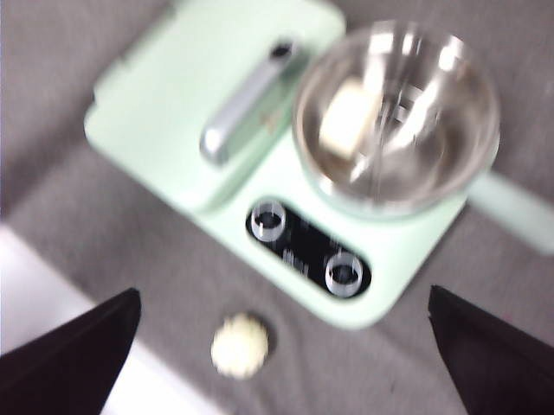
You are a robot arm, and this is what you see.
Suppose the picture is reflected across a vertical line. Would the pale bun at pixel (240,345) then sit to the right or left of the cream bun at pixel (351,118)? Right
Suppose a light puff of air blows the pale bun at pixel (240,345) slightly toward the camera's right. Do the pale bun at pixel (240,345) and the cream bun at pixel (351,118) end up closer together or further apart? Closer together
